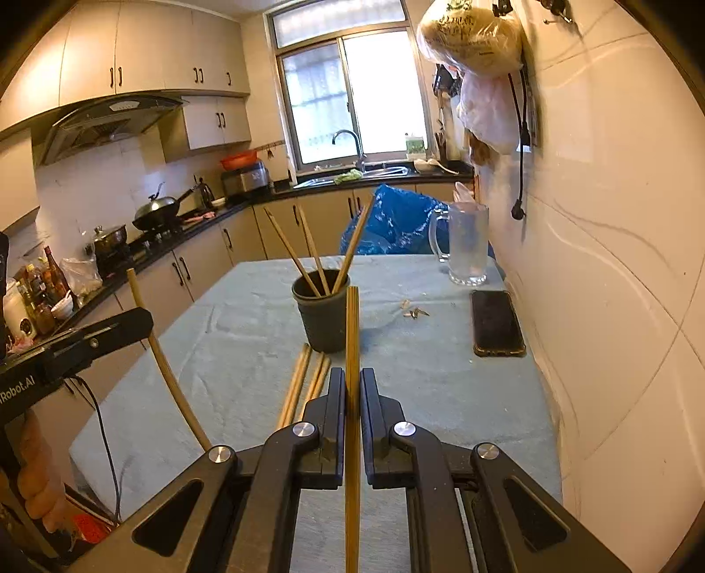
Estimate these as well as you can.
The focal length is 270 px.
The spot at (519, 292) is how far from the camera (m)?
roughly 0.670 m
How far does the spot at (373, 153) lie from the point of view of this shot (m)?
roughly 1.905 m
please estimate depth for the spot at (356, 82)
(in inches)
roughly 63.0 in
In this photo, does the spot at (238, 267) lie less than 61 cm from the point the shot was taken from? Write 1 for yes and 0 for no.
0
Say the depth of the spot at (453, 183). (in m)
roughly 1.319 m
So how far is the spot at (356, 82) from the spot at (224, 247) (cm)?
roughly 162.8 cm
